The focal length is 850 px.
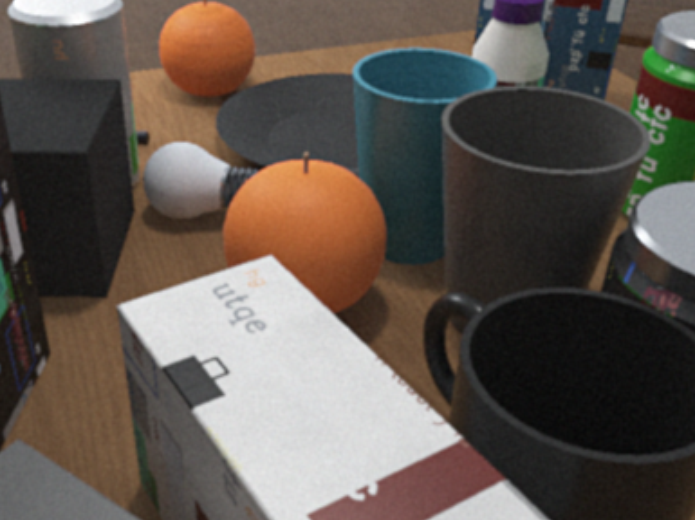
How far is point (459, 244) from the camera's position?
41.2cm

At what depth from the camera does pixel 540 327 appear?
34.6 cm

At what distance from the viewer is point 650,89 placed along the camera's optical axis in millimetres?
501

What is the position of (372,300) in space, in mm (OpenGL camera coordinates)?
(13, -22, -464)

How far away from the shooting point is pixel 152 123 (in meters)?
0.64

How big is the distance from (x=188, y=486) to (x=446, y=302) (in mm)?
130

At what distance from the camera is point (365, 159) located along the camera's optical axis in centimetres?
46.7

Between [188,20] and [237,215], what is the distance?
28.0 centimetres

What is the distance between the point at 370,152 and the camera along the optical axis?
1.508 ft

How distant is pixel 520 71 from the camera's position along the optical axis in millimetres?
543

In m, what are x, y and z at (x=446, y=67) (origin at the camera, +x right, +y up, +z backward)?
(0.055, 0.108, -0.487)

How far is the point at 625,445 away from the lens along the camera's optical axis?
1.185 feet

